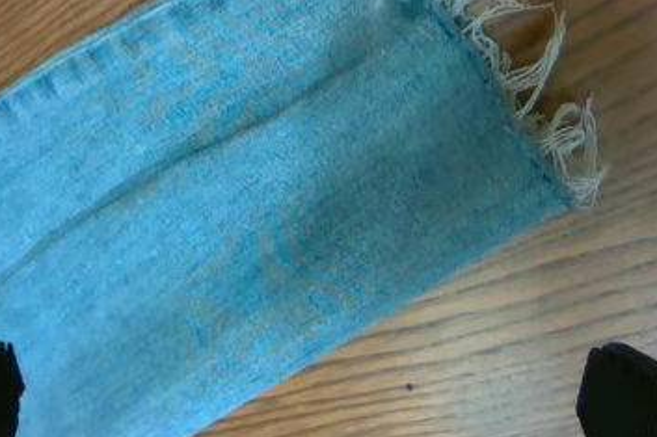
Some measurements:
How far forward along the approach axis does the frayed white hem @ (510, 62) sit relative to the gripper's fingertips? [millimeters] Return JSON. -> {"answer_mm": 127}
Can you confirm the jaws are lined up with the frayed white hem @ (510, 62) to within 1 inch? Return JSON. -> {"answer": false}
